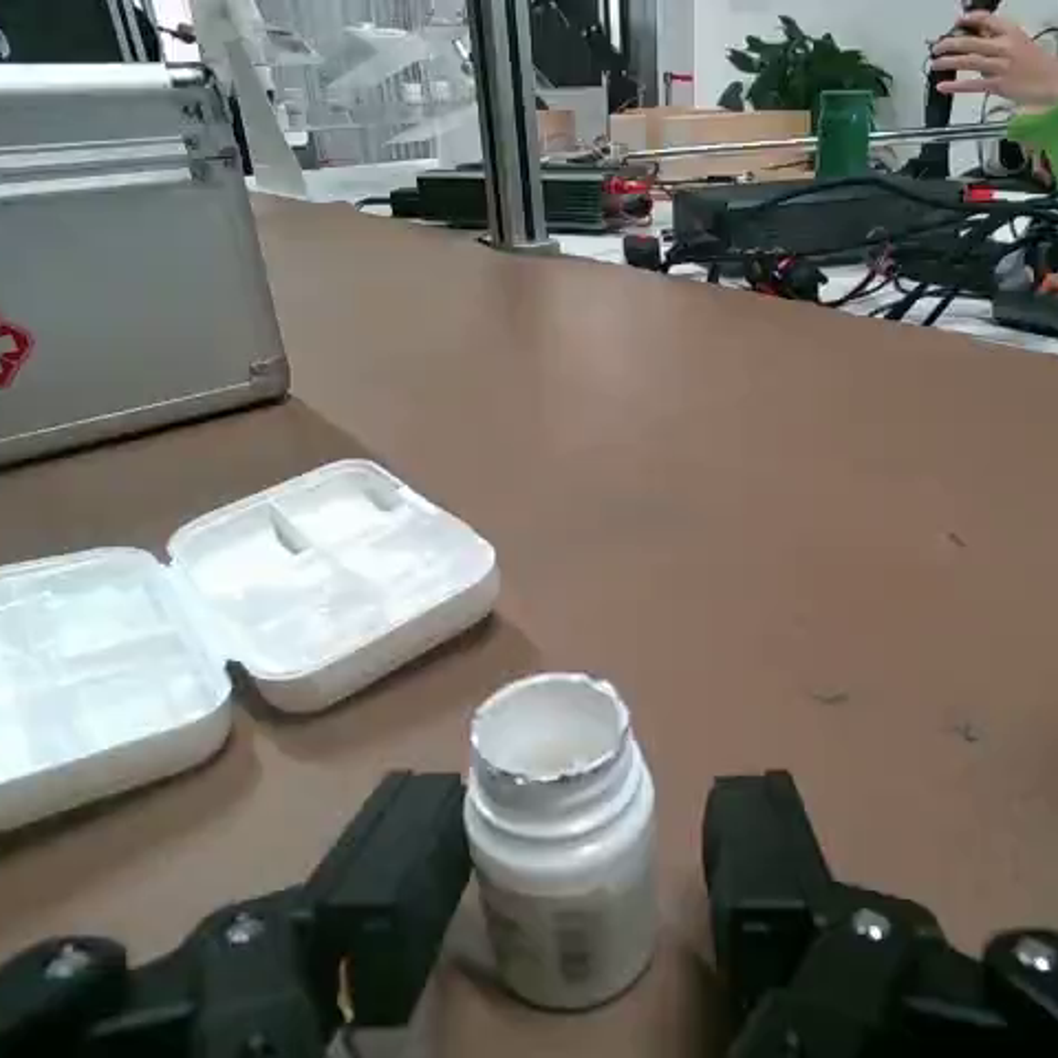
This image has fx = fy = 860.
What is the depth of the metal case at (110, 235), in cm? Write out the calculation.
Physical size ≈ 15.9 cm
Opposite edges: (110, 65), (110, 437)
Size in pixels = 437 - 65 = 372 px
Depth = focal length · physical size / size in pixels = 860 · 15.9 / 372 = 36.8 cm
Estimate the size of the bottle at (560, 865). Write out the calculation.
Physical size ≈ 6.0 cm
Opposite edges: (557, 675), (563, 1007)
Size in pixels = √((563 - 557)² + (1007 - 675)²) = 332 px
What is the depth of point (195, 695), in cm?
21.3
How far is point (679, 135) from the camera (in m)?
1.349
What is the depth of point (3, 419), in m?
0.368
